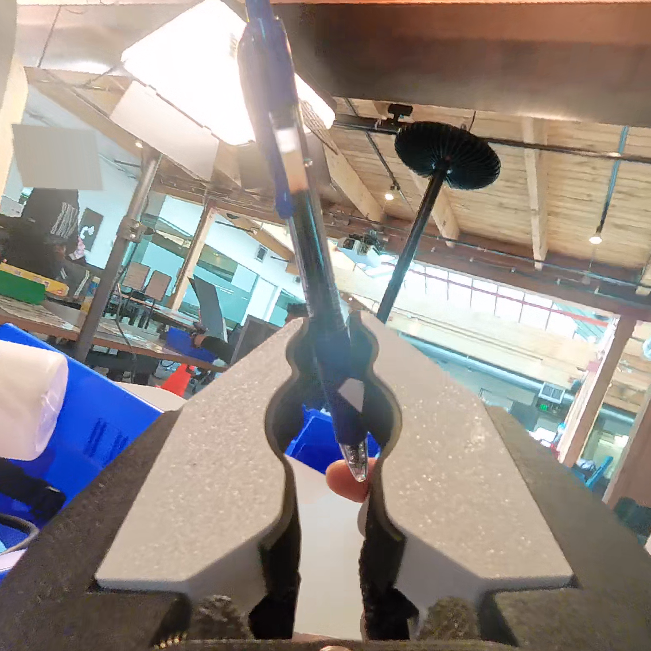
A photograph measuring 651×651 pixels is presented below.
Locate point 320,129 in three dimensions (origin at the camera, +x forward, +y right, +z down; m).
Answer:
(0.636, -0.004, -0.250)

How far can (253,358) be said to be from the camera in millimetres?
110

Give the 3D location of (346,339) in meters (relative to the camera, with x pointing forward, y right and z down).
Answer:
(0.133, 0.006, 0.006)

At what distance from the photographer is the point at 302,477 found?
25.46 inches

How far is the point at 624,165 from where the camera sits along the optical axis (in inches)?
156.13

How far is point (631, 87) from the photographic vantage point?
200.4cm

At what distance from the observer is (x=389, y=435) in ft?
0.324

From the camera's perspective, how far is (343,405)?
0.131m

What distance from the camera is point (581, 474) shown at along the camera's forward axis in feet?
15.577

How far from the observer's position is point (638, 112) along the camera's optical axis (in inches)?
78.02

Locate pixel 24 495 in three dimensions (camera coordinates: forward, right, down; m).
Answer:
(0.297, -0.195, 0.114)

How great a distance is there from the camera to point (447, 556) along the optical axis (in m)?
0.063
